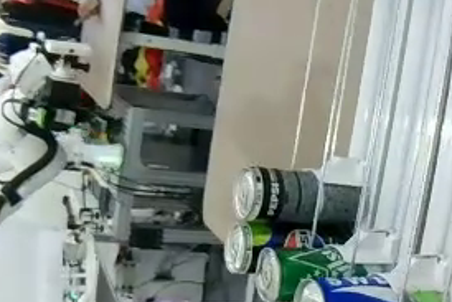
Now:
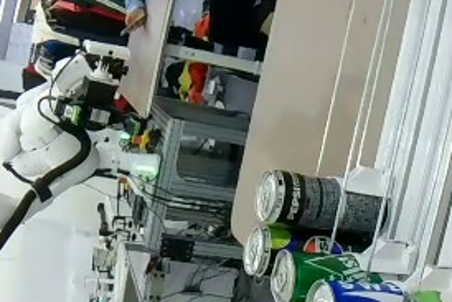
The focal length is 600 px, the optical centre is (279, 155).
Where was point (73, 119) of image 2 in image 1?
[38, 122]
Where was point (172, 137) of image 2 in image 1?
[134, 126]
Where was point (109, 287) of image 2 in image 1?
[81, 281]
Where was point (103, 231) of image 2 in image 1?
[70, 225]
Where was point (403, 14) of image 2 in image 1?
out of view
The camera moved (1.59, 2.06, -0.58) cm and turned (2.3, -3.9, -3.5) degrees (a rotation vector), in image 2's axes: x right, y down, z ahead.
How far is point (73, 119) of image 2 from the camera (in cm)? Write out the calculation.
Same point in image 1: (38, 122)
Lens distortion: too large to triangulate
Depth by eye ≈ 98.7 cm
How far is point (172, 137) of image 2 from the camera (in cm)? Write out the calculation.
Same point in image 1: (134, 126)
Lens distortion: small
Without the rotation = (134, 126) rotated by (-2.3, 3.9, 3.5) degrees = (178, 143)
Disparity in x = 178 - 172 = 6 px, too small to triangulate
Depth by eye ≈ 259.9 cm
